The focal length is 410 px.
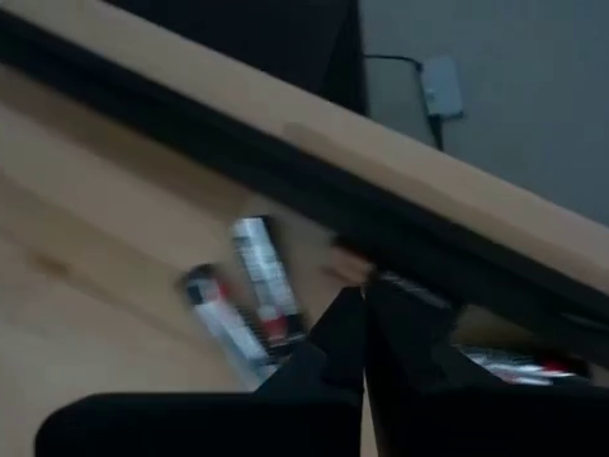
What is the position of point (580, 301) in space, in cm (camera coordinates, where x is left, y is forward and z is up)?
(-7.8, 11.5, -2.1)

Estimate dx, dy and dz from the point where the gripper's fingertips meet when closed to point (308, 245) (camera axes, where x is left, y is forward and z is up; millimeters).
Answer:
(11, 40, 13)

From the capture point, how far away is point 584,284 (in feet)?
0.38

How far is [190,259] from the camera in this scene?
159mm

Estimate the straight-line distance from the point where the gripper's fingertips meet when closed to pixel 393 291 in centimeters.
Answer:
3.1

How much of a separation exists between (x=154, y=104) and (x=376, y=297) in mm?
104

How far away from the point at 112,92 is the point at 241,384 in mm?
116

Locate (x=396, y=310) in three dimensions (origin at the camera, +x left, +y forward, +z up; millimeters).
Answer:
(-20, 87, -17)

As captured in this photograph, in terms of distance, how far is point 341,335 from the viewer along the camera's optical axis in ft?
0.25

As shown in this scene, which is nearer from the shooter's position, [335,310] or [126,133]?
[335,310]

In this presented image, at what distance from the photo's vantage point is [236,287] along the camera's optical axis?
0.505 feet

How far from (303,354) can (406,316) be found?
0.03 metres

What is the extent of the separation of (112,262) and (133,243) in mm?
12

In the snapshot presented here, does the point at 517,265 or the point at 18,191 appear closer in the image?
the point at 517,265

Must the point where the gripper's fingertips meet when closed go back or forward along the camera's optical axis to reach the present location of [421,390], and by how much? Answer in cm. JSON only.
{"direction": "back", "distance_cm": 5.1}

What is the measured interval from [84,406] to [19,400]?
175mm

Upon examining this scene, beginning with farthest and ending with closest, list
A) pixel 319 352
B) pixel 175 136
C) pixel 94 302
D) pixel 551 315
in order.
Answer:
1. pixel 94 302
2. pixel 175 136
3. pixel 551 315
4. pixel 319 352

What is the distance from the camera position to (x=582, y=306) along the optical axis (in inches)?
4.52

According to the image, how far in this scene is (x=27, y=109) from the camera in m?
0.18

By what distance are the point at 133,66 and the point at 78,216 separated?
6.4 centimetres

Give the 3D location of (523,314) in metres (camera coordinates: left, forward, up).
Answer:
(-0.064, 0.120, -0.025)

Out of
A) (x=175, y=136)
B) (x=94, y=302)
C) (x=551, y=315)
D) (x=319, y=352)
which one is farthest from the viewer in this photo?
(x=94, y=302)

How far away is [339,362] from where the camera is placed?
6.5cm

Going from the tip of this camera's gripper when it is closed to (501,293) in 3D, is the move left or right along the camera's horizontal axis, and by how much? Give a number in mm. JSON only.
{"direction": "right", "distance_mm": 46}

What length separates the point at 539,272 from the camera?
0.12 m

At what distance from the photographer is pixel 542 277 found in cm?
11.7

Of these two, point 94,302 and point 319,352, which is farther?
point 94,302
